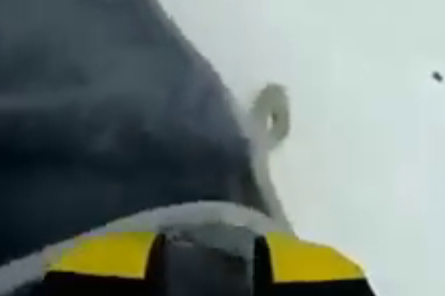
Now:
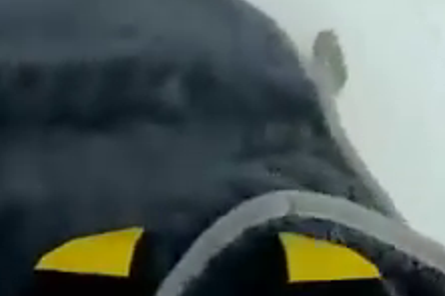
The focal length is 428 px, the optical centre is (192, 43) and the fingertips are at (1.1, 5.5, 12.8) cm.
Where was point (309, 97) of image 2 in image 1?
[241, 152]
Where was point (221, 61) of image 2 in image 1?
[161, 115]
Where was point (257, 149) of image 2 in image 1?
[188, 195]
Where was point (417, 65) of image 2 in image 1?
[376, 113]
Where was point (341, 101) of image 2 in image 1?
[276, 155]
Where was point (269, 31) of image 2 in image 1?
[212, 86]
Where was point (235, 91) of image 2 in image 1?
[169, 144]
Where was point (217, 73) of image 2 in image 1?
[155, 127]
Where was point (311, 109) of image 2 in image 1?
[241, 164]
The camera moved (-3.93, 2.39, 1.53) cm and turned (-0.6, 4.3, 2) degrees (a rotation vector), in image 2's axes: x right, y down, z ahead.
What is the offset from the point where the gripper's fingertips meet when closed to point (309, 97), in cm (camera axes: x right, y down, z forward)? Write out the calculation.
Match in image 1: (241, 152)
Lens distortion: small
Corrected for the turn = (241, 152) rotated by (0.6, -4.3, -2) degrees = (212, 145)
Parallax in x = 212 - 309 = -97 px
Pixels from centre = 212 - 192 = 20 px
Depth = (focal length × move right - pixels from centre × move ahead) / parallax = (428 × (-3.93) - 20 × 1.53) / (-97) = (-1682.04 - 30.6) / (-97) = -1712.64 / (-97) = 17.7 cm
Right of the camera ≈ 5.0 cm
Down from the camera ≈ 2.3 cm
From the fingertips = (right, down, depth) - fingertips = (5.0, 2.3, 17.7) - (1.1, 5.5, 12.8) = (3.9, -3.2, 4.9) cm
Would the fingertips close on that exact spot? no
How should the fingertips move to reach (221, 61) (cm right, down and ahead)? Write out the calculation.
Match in image 1: (161, 115)
Lens distortion: small
Corrected for the turn = (161, 115) rotated by (0.6, -4.3, -2) degrees = (131, 113)
Parallax in x = 131 - 221 = -90 px
Pixels from centre = 131 - 192 = -61 px
Depth = (focal length × move right - pixels from centre × move ahead) / parallax = (428 × (-3.93) - (-61) × 1.53) / (-90) = (-1682.04 - (-93.33)) / (-90) = -1588.71 / (-90) = 17.7 cm
Right of the camera = (x - centre x) × depth / focal length = (221 - 192) × 17.7 / 428 = 1.2 cm
Down from the camera = (y - centre y) × depth / focal length = (61 - 43) × 17.7 / 428 = 0.7 cm
From the fingertips = (right, down, depth) - fingertips = (1.2, 0.7, 17.7) - (1.1, 5.5, 12.8) = (0.1, -4.8, 4.9) cm
Would the fingertips close on that exact spot? no
